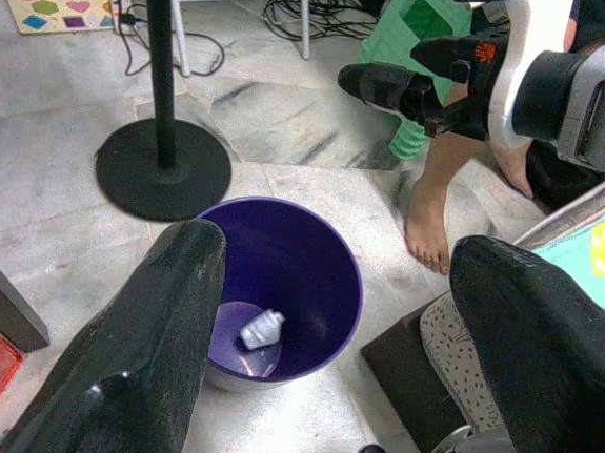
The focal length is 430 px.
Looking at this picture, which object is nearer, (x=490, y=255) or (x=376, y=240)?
(x=490, y=255)

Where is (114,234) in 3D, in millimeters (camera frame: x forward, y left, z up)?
(845, 367, -16)

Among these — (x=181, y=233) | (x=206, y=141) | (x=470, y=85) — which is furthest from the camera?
(x=206, y=141)

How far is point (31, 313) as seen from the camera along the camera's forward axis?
2.126 ft

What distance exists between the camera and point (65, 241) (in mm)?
815

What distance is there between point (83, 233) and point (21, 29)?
575 millimetres

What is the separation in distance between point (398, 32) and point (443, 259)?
0.581 m

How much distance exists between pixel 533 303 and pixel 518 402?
0.018 m

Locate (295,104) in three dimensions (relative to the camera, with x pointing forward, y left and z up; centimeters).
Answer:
(116.2, 1.9, 33.1)

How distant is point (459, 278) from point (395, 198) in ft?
3.351

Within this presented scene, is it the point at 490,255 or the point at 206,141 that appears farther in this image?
the point at 206,141

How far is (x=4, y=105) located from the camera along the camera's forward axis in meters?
0.919

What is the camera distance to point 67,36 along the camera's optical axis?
1058 millimetres

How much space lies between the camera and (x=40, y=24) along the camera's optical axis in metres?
1.052

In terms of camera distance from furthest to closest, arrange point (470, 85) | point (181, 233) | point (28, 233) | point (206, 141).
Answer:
point (206, 141) > point (28, 233) > point (470, 85) > point (181, 233)

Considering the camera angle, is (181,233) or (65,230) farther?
(65,230)

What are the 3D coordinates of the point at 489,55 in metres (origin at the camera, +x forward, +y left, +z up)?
(0.240, -0.106, 0.097)

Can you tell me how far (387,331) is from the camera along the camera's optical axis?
78.1 centimetres

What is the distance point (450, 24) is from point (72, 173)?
89.2 cm

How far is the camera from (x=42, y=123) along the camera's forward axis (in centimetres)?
92.3

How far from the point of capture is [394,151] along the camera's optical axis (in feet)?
3.854

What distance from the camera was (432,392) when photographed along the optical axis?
71.2cm

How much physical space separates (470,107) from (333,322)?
1.516 feet
